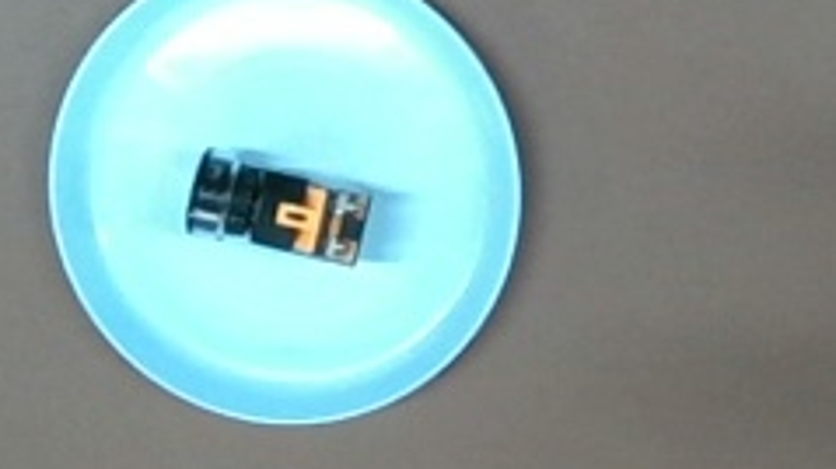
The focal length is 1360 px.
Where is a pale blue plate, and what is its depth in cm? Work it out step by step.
Position in the image: (285, 61)
Endpoints: (50, 189), (519, 189)
Size in pixels = 519 - 50 = 469 px
Physical size: about 18.7 cm
Distance from the camera = focal length * physical size / size in pixels = 1360 * 18.7 / 469 = 54.2 cm
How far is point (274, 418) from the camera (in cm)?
54.9
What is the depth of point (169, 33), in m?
0.533
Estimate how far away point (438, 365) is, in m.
0.545
